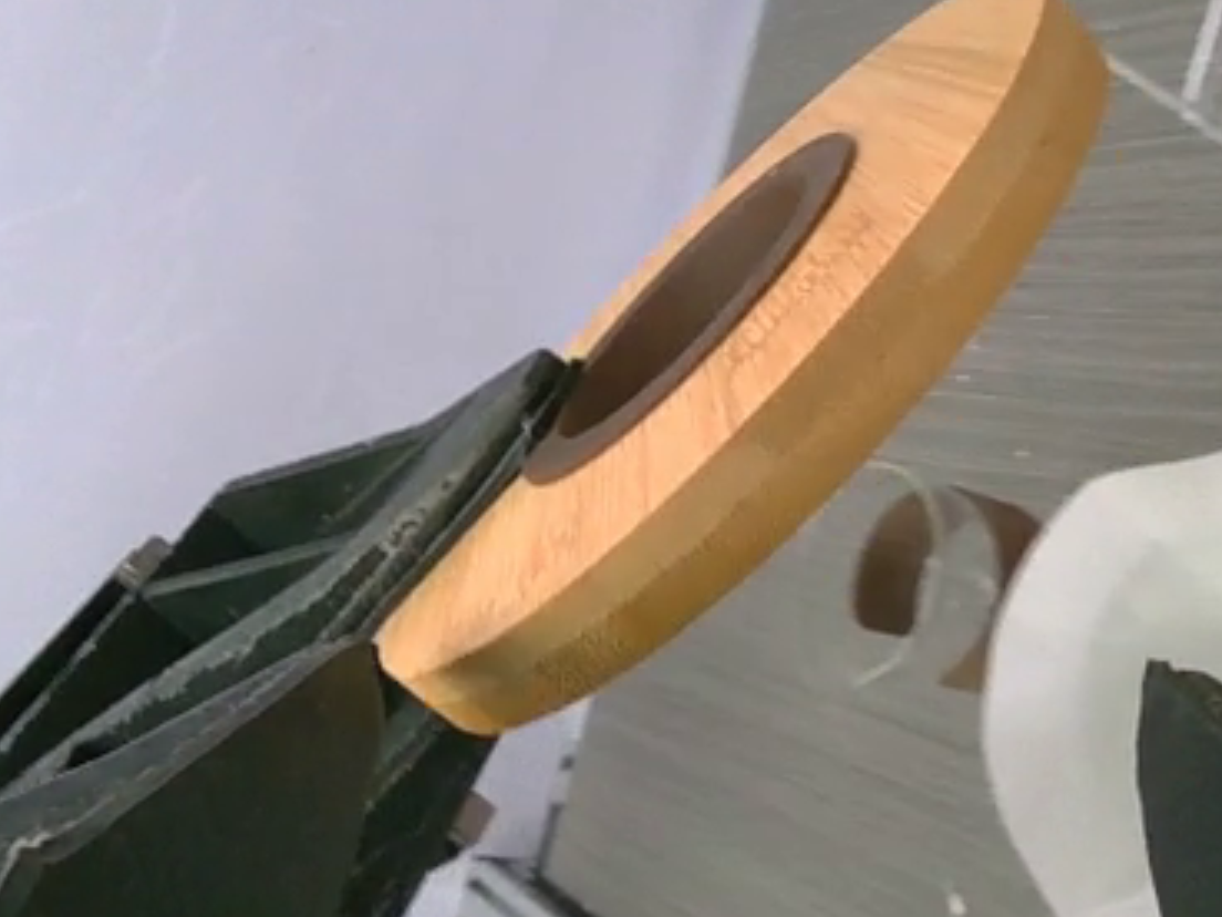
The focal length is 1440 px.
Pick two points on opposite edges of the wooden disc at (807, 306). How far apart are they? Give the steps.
Real size ≈ 10.3 cm
Edges: (428, 702), (1081, 21)
Size in pixels = √((1081 − 428)² + (702 − 21)²) = 943 px
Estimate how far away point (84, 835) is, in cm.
9.2
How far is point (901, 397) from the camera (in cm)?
13.6
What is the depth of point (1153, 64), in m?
0.59
